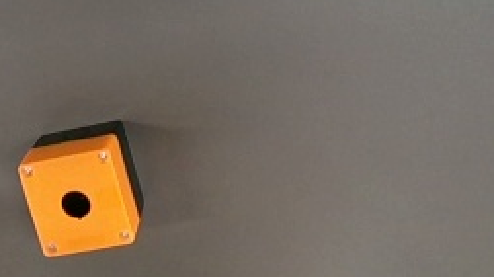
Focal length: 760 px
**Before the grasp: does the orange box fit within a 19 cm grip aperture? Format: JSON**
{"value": true}

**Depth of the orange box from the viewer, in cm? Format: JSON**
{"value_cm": 55.4}

